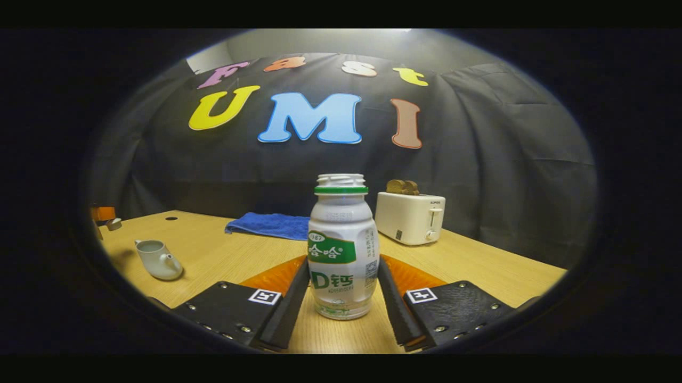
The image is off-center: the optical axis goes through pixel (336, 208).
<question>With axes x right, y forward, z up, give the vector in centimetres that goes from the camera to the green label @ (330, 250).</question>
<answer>(-0.4, 11.7, -3.3)</answer>
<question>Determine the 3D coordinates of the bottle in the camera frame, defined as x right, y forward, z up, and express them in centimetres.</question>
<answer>(0.3, 11.6, -1.5)</answer>
